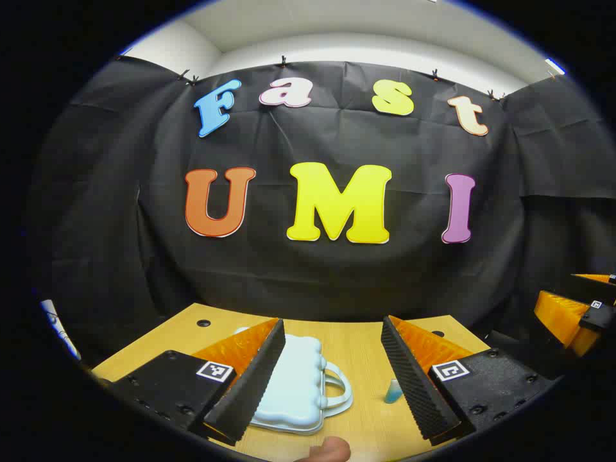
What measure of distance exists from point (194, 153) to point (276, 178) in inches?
16.25

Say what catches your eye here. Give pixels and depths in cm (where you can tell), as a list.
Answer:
- light wood table (365, 359): 43.5 cm
- pale blue suitcase (294, 382)

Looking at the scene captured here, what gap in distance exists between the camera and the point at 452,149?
24.18 inches

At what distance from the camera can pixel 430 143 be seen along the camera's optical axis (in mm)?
624

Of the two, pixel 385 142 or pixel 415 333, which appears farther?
pixel 385 142

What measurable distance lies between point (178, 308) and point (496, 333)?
141.5 cm

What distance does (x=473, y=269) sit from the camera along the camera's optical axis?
0.596m

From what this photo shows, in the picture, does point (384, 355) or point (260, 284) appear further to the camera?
point (260, 284)

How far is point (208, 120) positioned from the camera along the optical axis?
2.307 ft

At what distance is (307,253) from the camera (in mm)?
662

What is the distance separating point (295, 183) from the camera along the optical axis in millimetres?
670

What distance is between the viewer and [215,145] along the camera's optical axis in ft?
2.315

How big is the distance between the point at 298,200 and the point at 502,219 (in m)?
0.816

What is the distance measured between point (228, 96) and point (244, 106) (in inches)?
5.56

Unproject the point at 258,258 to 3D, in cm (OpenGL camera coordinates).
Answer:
(-17.3, -10.4, -68.6)

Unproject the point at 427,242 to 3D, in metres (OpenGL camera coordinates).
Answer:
(0.409, -0.043, -0.622)

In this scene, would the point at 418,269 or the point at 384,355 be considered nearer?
the point at 384,355

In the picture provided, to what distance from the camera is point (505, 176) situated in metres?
0.534
